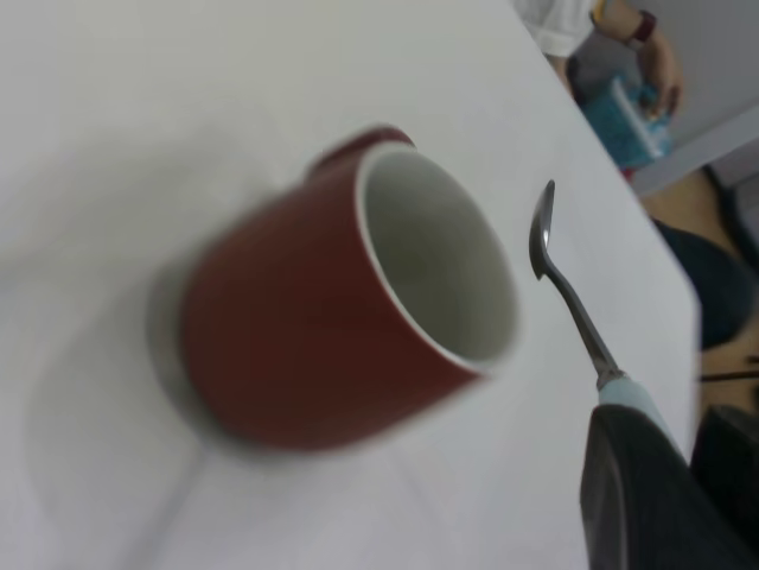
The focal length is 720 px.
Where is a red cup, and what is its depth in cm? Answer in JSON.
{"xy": [357, 302], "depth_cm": 19.0}
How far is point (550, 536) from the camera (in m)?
0.37
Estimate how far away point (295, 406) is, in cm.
21.9
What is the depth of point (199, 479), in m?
0.23
